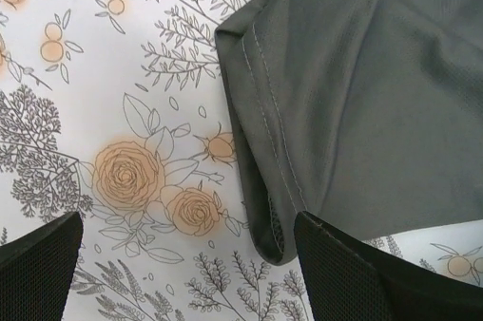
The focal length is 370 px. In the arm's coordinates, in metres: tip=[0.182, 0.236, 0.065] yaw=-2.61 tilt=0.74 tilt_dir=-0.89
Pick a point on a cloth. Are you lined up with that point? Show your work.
Cloth: at (26, 120)
Going straight down, the gripper lands at: (201, 194)
Offset right in the picture ~ -0.097 m
Offset up in the picture ~ 0.040 m
Picture right, in the arm's axes = (cos(yaw), sin(yaw)) = (cos(-2.61), sin(-2.61)) = (-0.862, -0.507)
Picture up, in the arm's axes = (-sin(yaw), cos(yaw)) = (0.507, -0.862)
Move = offset right * picture right + offset up * picture up = -0.097 * (-0.862, -0.507) + 0.040 * (0.507, -0.862) = (0.104, 0.015) m
Target = tip + move = (0.182, 0.236) + (0.104, 0.015) = (0.286, 0.251) m
Distance to move = sqrt(0.104**2 + 0.015**2) = 0.105 m
Lined up (within 0.02 m)? 0.105 >= 0.02, so no
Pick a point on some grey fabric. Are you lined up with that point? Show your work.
Grey fabric: at (357, 67)
Going straight down, the gripper lands at: (201, 194)
Offset right in the picture ~ 0.075 m
Offset up in the picture ~ 0.065 m
Picture right, in the arm's axes = (cos(yaw), sin(yaw)) = (cos(-2.61), sin(-2.61)) = (-0.862, -0.507)
Picture up, in the arm's axes = (-sin(yaw), cos(yaw)) = (0.507, -0.862)
Move = offset right * picture right + offset up * picture up = 0.075 * (-0.862, -0.507) + 0.065 * (0.507, -0.862) = (-0.032, -0.094) m
Target = tip + move = (0.182, 0.236) + (-0.032, -0.094) = (0.150, 0.142) m
Distance to move = sqrt((-0.032)**2 + (-0.094)**2) = 0.099 m
Lined up (within 0.02 m)? 0.099 >= 0.02, so no
